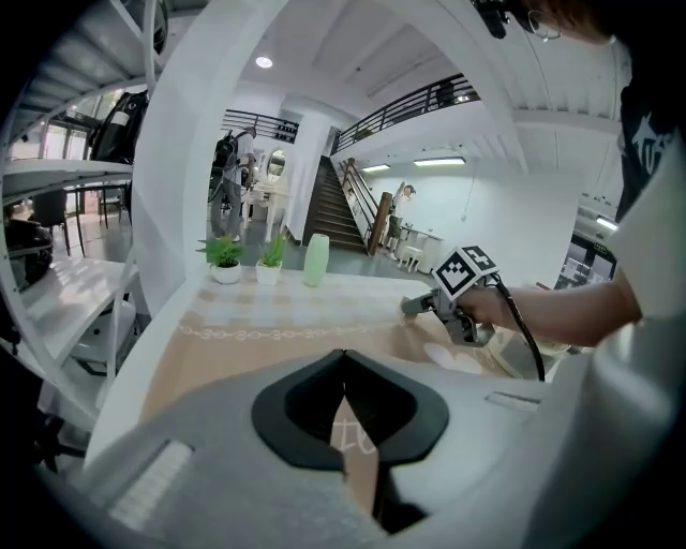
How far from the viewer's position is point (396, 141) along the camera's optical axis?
106.29 inches

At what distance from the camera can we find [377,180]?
4454mm

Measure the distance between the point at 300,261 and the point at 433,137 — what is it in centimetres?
314.3

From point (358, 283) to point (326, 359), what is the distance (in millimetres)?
400

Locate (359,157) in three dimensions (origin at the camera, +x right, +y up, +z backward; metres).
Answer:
(0.530, 3.278, -4.102)

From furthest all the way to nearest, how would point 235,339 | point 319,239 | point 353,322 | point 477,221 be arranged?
1. point 477,221
2. point 319,239
3. point 353,322
4. point 235,339

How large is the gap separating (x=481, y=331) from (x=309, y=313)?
314mm

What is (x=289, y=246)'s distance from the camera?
2.50 meters

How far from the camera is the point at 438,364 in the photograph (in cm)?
23.2

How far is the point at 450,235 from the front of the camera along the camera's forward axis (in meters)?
2.84

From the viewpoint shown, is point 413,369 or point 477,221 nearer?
point 413,369

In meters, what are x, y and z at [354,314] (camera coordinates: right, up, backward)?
(0.027, -0.092, -0.329)

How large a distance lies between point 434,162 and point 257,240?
11.809ft

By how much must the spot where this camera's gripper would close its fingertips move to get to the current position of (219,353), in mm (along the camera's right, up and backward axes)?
(-162, -51, -52)

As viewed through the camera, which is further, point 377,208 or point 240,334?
point 377,208

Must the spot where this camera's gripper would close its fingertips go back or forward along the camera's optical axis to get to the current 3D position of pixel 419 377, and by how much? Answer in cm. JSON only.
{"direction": "back", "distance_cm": 4.5}

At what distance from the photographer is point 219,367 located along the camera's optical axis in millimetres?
146

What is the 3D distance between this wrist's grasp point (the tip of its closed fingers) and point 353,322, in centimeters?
19.9

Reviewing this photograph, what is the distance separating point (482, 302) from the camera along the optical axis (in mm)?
203

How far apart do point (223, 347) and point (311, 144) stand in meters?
3.15

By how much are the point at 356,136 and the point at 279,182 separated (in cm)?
345.0

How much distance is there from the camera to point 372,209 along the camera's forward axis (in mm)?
3381

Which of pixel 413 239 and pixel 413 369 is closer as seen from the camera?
pixel 413 369

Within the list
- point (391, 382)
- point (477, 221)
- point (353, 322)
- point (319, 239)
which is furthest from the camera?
point (477, 221)

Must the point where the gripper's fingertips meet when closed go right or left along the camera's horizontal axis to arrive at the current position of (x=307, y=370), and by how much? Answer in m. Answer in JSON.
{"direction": "left", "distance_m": 0.026}

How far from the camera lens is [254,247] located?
2121mm

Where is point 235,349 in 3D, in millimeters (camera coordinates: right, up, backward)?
(-139, -103, -178)
